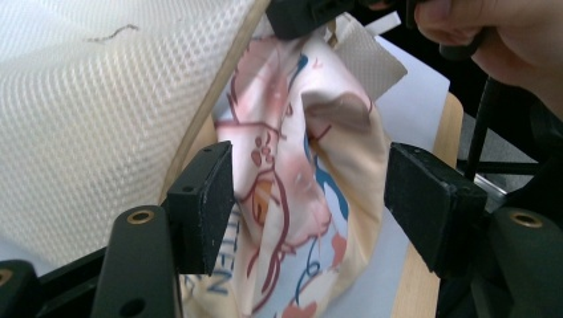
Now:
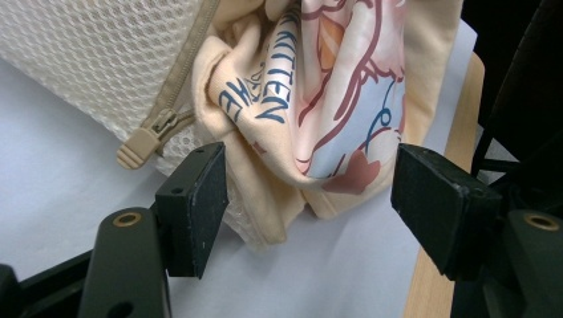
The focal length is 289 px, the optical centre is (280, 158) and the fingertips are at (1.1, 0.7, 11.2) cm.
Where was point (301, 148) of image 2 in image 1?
[247, 302]
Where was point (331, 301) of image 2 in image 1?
out of view
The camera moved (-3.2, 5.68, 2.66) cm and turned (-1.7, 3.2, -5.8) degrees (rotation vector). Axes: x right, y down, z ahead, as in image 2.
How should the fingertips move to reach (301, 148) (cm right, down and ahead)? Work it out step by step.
In image 1: (247, 302)
Lens distortion: small
Corrected for the turn = (247, 302) rotated by (1.7, -3.2, 5.8) degrees = (217, 288)
Disparity in y = 288 - 148 = 140 px
Pixels from centre = 288 - 158 = 130 px
Depth = (focal length * move down - pixels from centre * move ahead) / disparity = (289 * 5.68 - 130 * 2.66) / 140 = (1641.52 - 345.8) / 140 = 1295.72 / 140 = 9.3 cm
Right of the camera = (x - centre x) * depth / focal length = (301 - 280) * 9.3 / 289 = 0.7 cm
Down from the camera = (y - centre y) * depth / focal length = (148 - 158) * 9.3 / 289 = -0.3 cm
Offset = (right, down, depth) - fingertips = (0.7, -0.3, 9.3) - (1.1, 0.7, 11.2) = (-0.4, -1.0, -1.9) cm
Is that point where the fingertips would close? maybe
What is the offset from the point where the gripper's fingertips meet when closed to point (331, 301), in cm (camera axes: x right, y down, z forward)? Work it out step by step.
In image 1: out of view, so can't triangulate
Depth by eye: about 14.4 cm
Right of the camera = (x - centre x) * depth / focal length = (331 - 280) * 14.4 / 289 = 2.5 cm
Down from the camera = (y - centre y) * depth / focal length = (301 - 158) * 14.4 / 289 = 7.1 cm
Offset = (right, down, depth) - fingertips = (2.5, 7.1, 14.4) - (1.1, 0.7, 11.2) = (1.4, 6.4, 3.2) cm
Is that point where the fingertips would close? no
